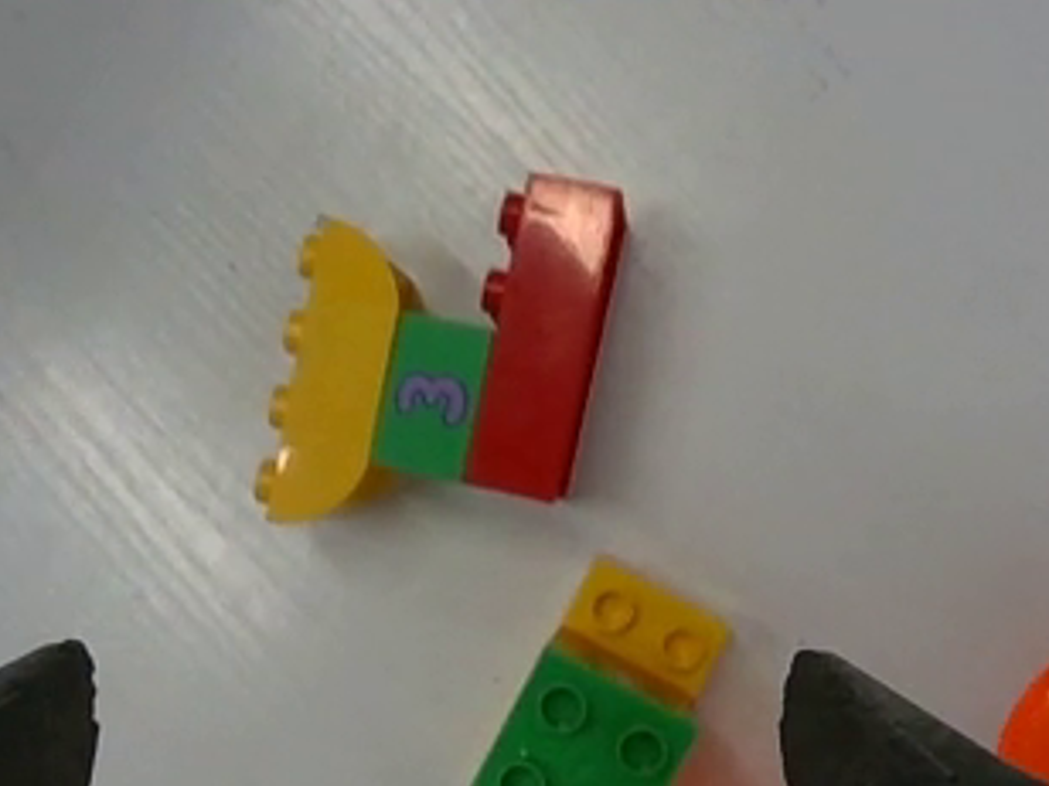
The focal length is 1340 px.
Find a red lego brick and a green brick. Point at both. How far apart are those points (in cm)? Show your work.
Red lego brick: at (563, 229), depth ≈ 26.5 cm
Green brick: at (434, 382), depth ≈ 26.9 cm
Offset across the image ≈ 3.9 cm
Depth offset = 26.9 - 26.5 = 0.4 cm
Distance = sqrt(offset across the image^2 + depth offset^2) = sqrt(3.9^2 + 0.4^2) = 3.9 cm
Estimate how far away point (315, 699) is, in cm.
30.6
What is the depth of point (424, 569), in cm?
30.2
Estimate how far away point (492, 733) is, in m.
0.301
